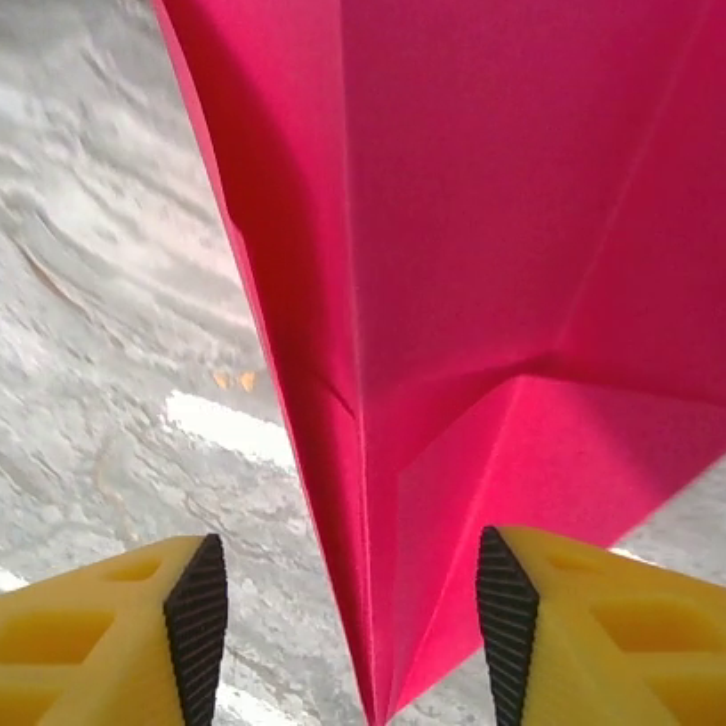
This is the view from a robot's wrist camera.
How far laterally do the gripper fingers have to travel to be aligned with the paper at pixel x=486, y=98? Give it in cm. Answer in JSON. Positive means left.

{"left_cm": -2.7}

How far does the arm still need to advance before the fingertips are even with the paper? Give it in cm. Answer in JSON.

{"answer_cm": 6.9}

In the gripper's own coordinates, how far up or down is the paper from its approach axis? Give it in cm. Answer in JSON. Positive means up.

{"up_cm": 5.0}

